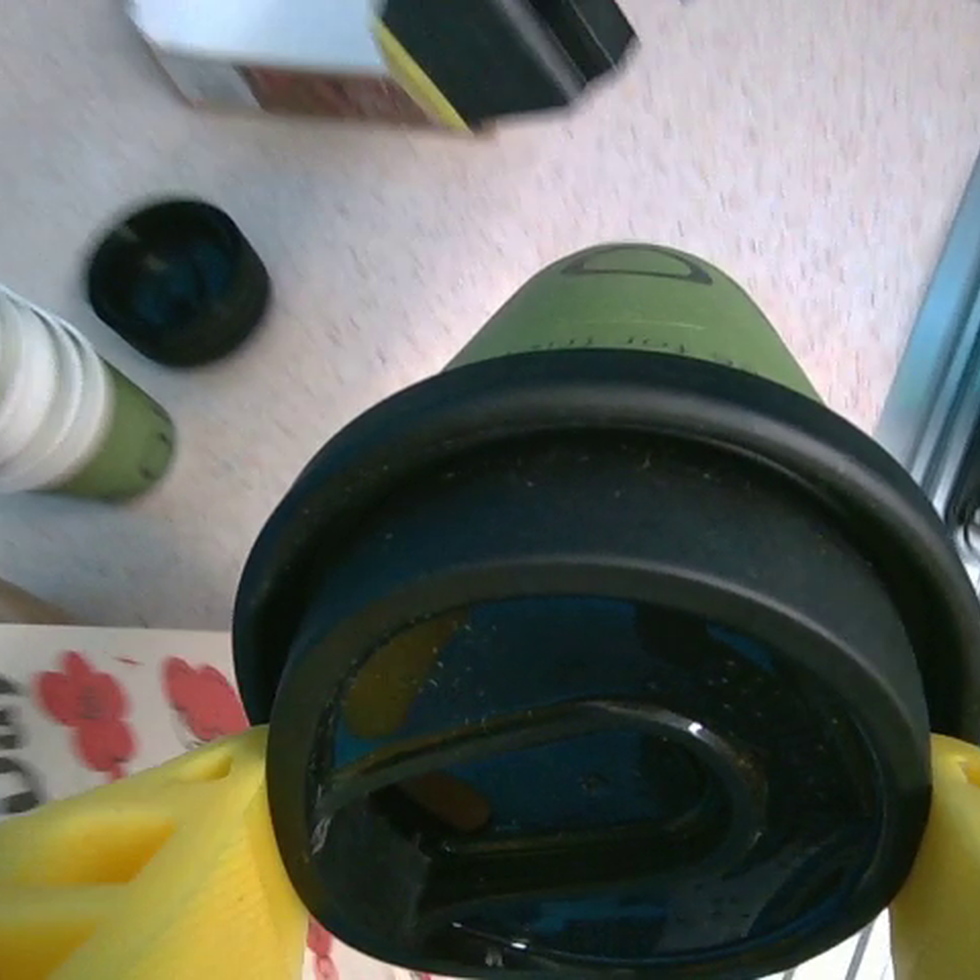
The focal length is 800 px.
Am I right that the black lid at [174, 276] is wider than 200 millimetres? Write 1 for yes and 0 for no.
0

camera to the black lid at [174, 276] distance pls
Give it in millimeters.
About 453 millimetres

